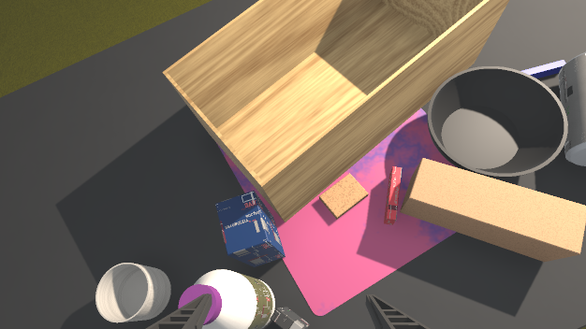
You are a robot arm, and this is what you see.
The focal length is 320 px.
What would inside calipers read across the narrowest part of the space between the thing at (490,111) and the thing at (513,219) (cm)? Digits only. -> 0.5
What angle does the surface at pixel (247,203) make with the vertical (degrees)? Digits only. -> 90
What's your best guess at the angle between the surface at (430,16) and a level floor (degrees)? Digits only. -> 90
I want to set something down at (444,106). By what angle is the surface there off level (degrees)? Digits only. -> 55
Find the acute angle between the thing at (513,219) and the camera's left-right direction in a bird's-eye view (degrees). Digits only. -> 23
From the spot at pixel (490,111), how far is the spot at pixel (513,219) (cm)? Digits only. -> 16.4
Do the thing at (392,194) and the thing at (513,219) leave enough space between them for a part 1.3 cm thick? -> no
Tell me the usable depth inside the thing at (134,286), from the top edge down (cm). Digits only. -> 4.6
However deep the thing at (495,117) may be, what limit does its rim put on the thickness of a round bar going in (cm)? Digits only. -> 13.7
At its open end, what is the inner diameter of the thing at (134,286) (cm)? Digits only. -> 6.2
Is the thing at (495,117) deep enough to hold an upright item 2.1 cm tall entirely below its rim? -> yes
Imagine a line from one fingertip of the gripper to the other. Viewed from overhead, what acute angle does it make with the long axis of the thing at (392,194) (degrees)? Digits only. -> 78
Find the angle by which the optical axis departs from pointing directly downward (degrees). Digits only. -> 25
